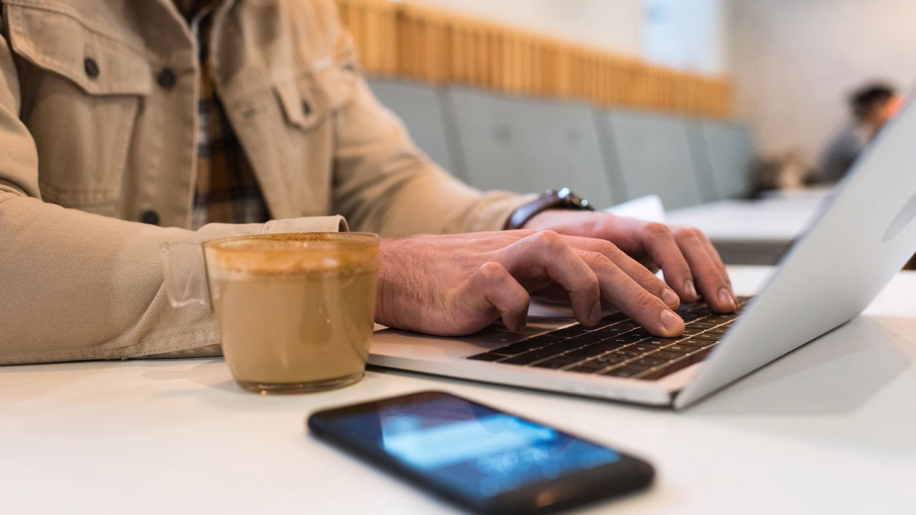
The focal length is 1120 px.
### Quick one: depth of the wristwatch @ x=546, y=204? Use a full sentence.
The picture puts the wristwatch @ x=546, y=204 at a depth of 78.3 centimeters.

### Estimate how far the glass cup @ x=283, y=304 lies from the wristwatch @ x=546, y=204 in the physical scene. Use a full sentence.
From the wristwatch @ x=546, y=204 to the glass cup @ x=283, y=304 it is 32.5 centimeters.

### Report the depth difference of pixel x=102, y=194 with respect to the glass cup @ x=283, y=304. Use a full sentence.
The additional distance from the camera to pixel x=102, y=194, beyond the glass cup @ x=283, y=304, is 33.6 centimeters.

### Which of pixel x=122, y=182 and pixel x=0, y=328 is the camera farther from? Use a full sentence.
Between pixel x=122, y=182 and pixel x=0, y=328, the one lying at greater depth is pixel x=122, y=182.

### Estimate how far from the lens the laptop keyboard @ x=621, y=346 is. Use a full sentence.
Relative to the camera, the laptop keyboard @ x=621, y=346 sits at a depth of 54.7 centimeters.

### Range to pixel x=31, y=227? Use a full sentence.
The z-distance from the camera to pixel x=31, y=227 is 60.5 centimeters.

